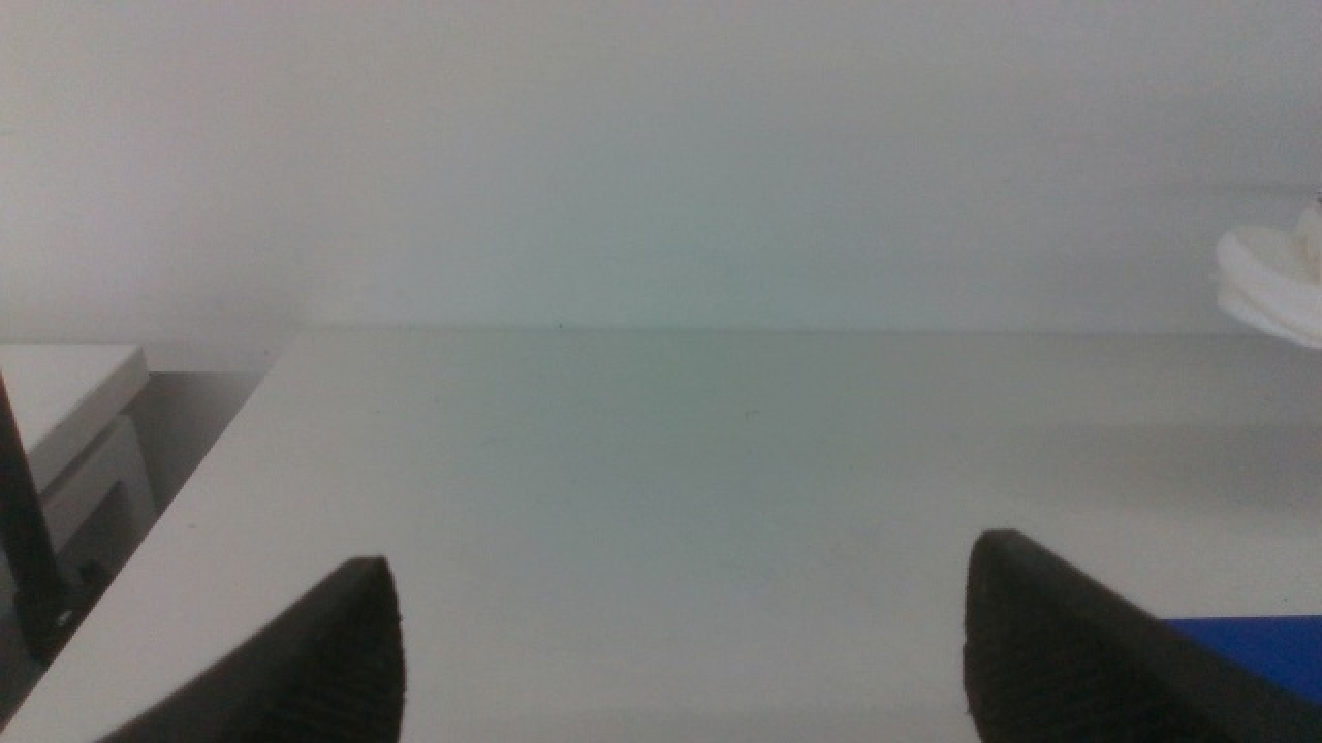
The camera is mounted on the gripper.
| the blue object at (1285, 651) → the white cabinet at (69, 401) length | 62.5cm |
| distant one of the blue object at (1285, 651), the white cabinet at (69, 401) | the white cabinet |
